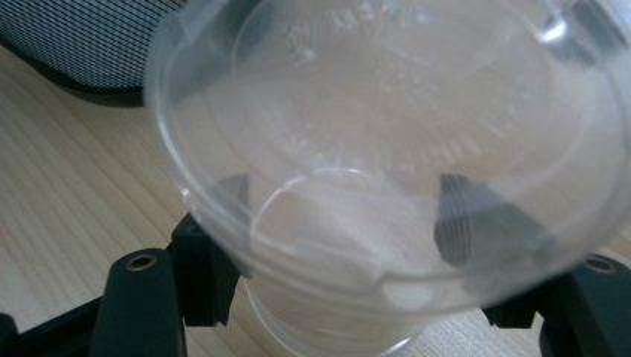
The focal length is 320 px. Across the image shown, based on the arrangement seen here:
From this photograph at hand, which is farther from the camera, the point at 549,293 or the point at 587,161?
the point at 587,161

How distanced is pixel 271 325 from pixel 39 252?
0.451ft

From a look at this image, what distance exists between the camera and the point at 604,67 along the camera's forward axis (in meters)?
0.209

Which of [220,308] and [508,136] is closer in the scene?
[220,308]

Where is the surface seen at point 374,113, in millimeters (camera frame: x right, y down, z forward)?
(38, -41, 202)

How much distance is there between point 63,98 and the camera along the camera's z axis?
0.733ft

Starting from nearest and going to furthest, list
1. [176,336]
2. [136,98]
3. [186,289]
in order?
[176,336], [186,289], [136,98]

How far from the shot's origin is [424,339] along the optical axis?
0.146 meters

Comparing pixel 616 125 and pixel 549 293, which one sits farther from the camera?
pixel 616 125

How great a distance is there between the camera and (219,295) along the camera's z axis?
73 millimetres

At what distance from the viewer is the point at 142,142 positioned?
0.205 m

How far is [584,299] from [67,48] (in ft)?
0.780

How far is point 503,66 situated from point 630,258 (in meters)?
0.130

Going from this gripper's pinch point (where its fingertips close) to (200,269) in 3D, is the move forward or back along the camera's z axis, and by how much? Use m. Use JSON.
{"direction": "back", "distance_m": 0.042}

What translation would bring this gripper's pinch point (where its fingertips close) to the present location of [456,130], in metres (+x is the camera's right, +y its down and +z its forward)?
(0.077, -0.038, 0.083)

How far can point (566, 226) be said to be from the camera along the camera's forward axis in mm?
167

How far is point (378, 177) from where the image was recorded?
7.29 inches

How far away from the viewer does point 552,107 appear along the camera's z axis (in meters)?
0.199

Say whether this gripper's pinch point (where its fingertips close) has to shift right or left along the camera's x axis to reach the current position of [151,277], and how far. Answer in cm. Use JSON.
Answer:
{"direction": "left", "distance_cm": 4.0}

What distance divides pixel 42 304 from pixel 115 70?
13.4 centimetres

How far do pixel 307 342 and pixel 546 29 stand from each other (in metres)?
0.257

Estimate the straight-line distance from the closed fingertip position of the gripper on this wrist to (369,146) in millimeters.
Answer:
90

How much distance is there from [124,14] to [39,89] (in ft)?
0.392

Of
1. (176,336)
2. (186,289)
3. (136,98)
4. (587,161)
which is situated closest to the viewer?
(176,336)

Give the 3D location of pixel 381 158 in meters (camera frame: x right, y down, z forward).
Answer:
(0.040, -0.012, 0.191)

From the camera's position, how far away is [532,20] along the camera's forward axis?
0.228m

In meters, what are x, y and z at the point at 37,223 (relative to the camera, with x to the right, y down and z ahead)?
(-0.159, 0.026, 0.185)
